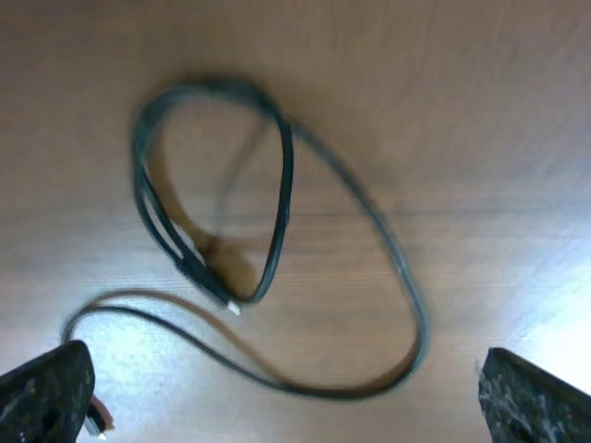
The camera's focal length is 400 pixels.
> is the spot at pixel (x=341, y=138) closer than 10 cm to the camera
no
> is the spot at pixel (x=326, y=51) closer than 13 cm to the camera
no
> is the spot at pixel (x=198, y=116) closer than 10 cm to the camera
no
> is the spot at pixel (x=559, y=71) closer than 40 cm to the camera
yes
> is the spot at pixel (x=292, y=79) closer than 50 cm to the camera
yes
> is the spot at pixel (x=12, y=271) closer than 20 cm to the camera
no
